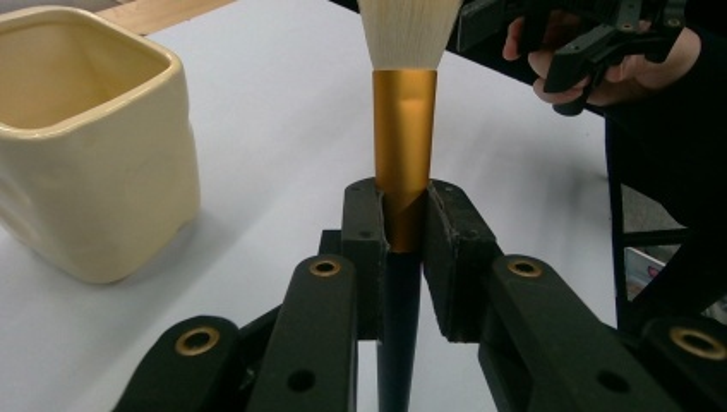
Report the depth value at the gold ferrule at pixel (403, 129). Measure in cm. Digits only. 8.0
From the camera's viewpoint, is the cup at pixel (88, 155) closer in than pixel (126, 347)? yep
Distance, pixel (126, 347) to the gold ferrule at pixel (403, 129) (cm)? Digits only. 19.3
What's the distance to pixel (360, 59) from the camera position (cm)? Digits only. 44.7
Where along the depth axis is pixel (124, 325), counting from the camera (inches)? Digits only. 7.8
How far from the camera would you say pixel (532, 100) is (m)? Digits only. 0.474
